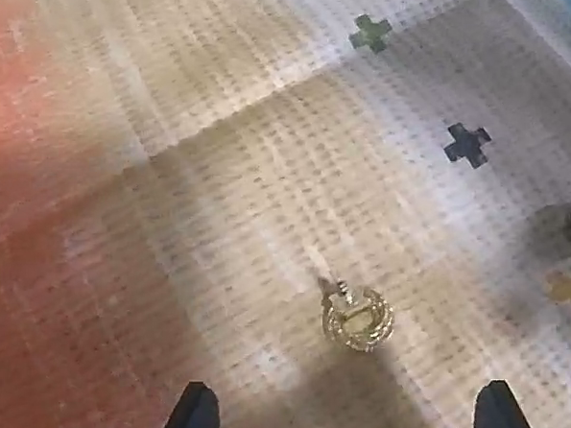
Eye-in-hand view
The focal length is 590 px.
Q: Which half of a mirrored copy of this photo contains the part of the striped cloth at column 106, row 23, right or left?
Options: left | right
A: right
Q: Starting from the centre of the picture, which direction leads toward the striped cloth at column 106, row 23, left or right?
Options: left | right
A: left
